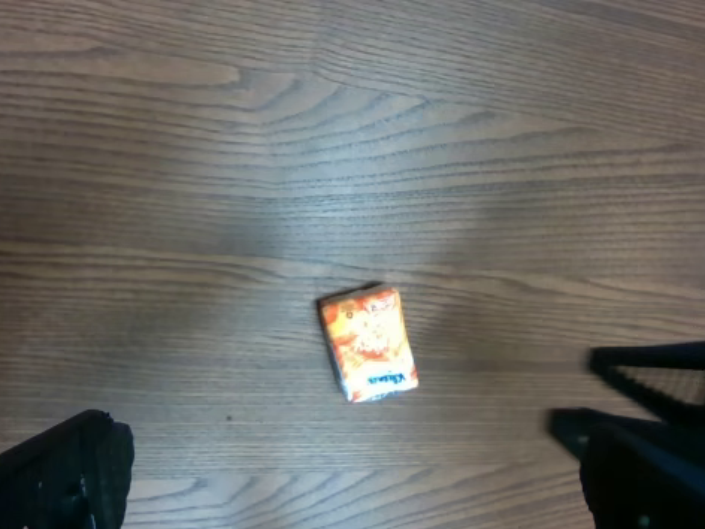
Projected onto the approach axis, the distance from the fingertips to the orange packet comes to 21 cm.
